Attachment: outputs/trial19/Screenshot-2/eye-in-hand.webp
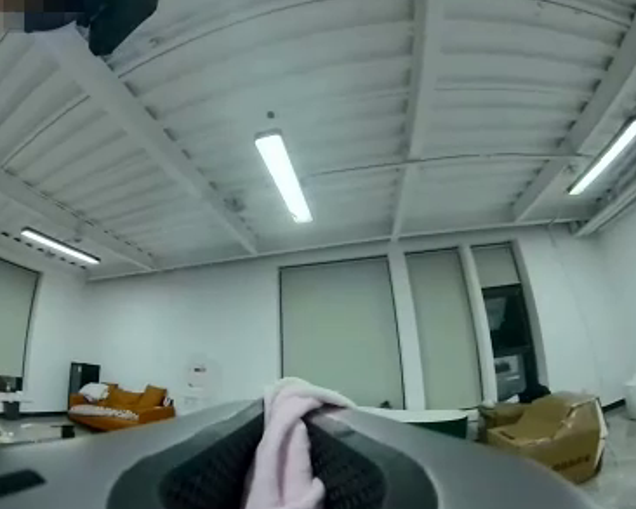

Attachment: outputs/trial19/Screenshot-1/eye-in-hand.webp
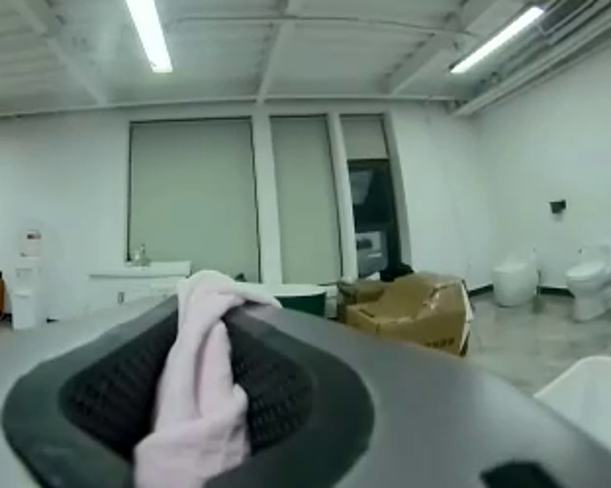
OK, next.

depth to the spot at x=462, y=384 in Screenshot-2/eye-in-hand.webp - 280cm.
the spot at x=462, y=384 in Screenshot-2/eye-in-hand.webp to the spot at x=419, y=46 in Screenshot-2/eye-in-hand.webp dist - 334cm.
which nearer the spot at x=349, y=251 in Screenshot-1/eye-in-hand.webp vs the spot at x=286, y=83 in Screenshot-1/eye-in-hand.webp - The spot at x=286, y=83 in Screenshot-1/eye-in-hand.webp.
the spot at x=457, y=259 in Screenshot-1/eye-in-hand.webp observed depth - 406cm.
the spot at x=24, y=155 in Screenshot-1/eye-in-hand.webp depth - 236cm.
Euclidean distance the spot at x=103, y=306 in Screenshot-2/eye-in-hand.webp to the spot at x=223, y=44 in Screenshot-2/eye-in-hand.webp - 472cm.
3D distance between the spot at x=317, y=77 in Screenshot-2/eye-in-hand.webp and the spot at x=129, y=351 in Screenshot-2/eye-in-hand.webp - 446cm.
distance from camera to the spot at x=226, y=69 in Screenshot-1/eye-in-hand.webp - 260cm.
